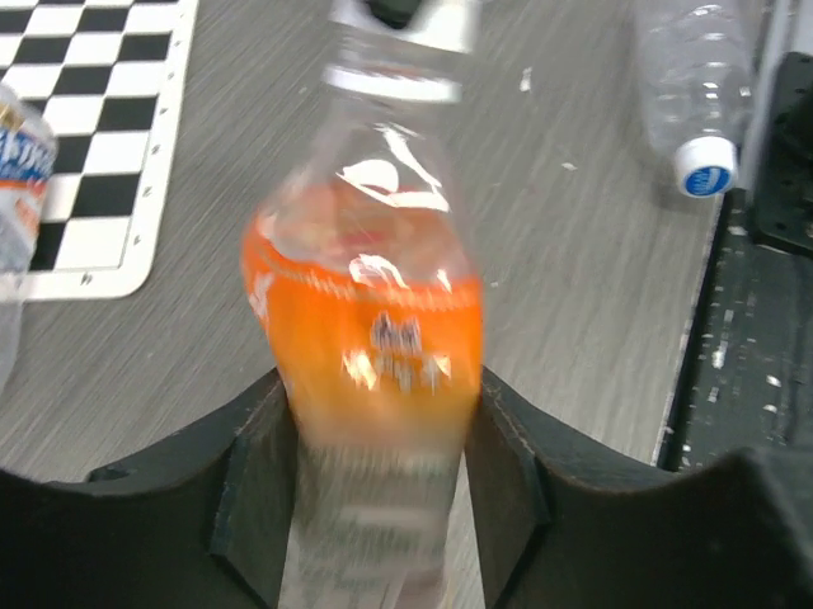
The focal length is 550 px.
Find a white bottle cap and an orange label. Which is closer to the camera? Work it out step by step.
White bottle cap: pixel (706, 164), depth: about 31.7 cm
Orange label: pixel (374, 341), depth: about 11.3 cm
Compare the depths: 11.3 < 31.7
Closer: orange label
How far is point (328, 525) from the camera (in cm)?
12.8
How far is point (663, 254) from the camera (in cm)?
32.9
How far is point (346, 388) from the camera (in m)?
0.114
